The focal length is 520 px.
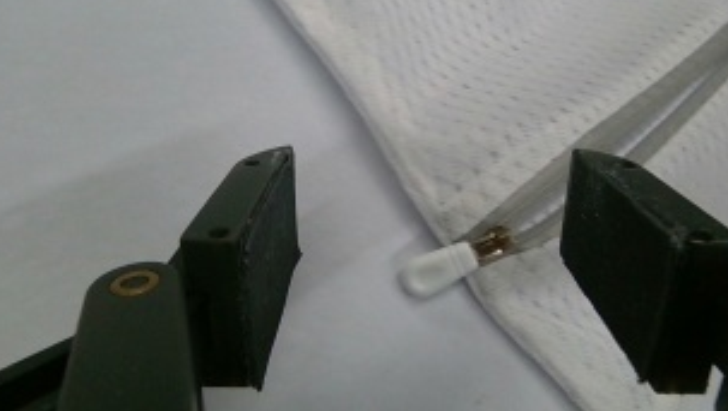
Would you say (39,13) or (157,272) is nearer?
(157,272)

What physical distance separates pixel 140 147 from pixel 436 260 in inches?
3.23

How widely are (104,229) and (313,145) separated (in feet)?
0.184

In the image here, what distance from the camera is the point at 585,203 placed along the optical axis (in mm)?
96

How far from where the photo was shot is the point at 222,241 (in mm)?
72

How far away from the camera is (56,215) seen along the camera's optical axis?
12.1cm

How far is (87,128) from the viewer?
0.419ft

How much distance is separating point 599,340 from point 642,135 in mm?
81

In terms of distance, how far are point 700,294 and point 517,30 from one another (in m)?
0.134

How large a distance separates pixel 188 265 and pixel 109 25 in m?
0.095

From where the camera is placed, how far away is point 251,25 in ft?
0.490

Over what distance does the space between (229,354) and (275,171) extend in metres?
0.032

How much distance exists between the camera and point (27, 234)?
0.387ft

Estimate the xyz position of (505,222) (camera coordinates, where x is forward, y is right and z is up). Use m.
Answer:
(0.154, 0.042, -0.005)

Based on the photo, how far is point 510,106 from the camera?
6.67 inches

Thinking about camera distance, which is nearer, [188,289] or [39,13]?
[188,289]

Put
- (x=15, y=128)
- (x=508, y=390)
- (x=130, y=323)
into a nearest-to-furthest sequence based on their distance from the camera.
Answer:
(x=130, y=323) < (x=15, y=128) < (x=508, y=390)

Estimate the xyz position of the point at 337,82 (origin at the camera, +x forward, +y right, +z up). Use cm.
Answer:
(15.3, -0.8, 3.6)

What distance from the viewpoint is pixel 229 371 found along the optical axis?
78 mm

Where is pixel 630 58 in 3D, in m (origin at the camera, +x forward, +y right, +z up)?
(0.197, 0.104, 0.057)

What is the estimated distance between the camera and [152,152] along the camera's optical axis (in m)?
0.131

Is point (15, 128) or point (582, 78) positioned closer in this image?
point (15, 128)

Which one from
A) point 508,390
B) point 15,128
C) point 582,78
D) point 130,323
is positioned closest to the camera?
point 130,323
